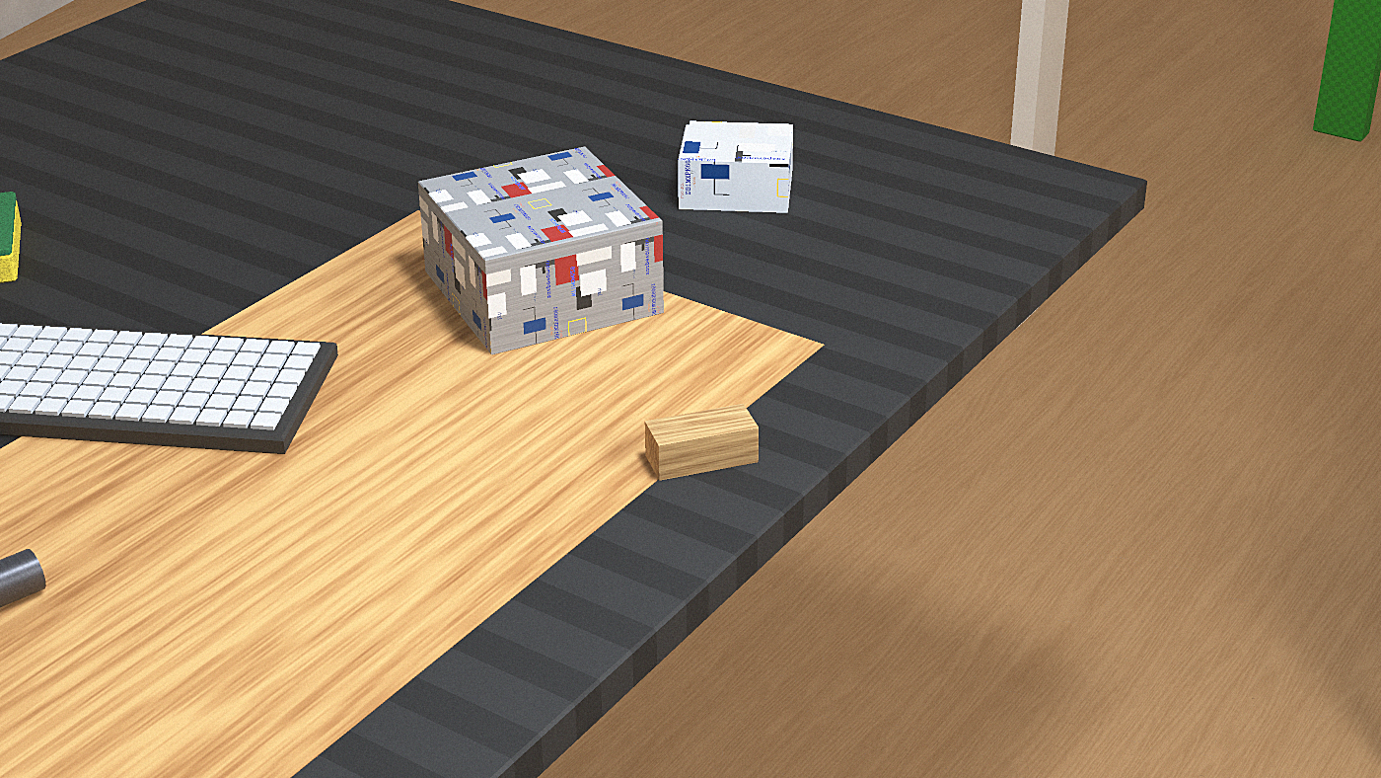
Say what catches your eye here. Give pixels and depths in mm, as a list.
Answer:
- box (736, 167): 1665 mm

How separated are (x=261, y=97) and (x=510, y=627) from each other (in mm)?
835

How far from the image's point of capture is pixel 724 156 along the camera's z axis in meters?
1.670

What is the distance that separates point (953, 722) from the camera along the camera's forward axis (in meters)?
2.453

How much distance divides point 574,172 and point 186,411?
0.356 m

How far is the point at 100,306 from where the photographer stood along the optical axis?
5.111ft

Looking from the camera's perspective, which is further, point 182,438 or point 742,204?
point 742,204

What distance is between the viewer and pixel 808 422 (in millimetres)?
1414

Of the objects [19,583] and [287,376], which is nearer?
[19,583]

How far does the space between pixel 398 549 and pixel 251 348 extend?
25.8 centimetres

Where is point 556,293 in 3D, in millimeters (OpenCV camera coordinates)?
(-97, -69, 1491)

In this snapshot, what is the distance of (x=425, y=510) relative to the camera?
132.5cm

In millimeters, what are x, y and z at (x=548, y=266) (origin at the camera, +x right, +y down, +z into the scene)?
(-102, -88, 1476)

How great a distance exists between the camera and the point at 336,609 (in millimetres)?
1238

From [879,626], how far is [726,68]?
181.3cm

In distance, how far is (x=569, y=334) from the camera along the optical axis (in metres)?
1.513

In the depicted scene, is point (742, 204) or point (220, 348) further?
point (742, 204)

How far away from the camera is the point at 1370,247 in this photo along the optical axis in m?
3.474
